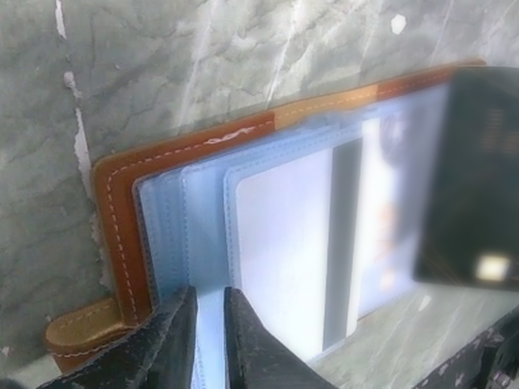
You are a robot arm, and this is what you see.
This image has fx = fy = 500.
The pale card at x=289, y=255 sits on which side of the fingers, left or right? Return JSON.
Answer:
{"value": "right"}
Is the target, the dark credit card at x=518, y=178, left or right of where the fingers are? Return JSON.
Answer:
{"value": "right"}
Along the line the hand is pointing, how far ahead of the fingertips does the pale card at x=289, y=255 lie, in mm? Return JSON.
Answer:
{"value_mm": 18}
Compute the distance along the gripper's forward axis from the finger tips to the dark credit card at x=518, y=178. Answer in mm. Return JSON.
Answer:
{"value_mm": 36}
